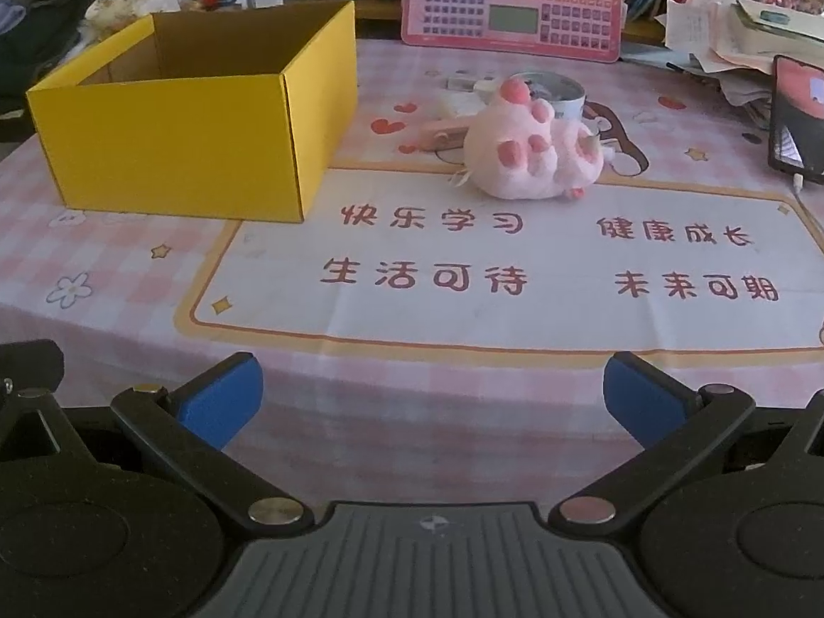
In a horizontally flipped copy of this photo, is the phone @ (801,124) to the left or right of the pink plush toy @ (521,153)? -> Left
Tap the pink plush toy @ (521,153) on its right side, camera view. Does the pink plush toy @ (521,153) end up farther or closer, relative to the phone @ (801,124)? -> Farther
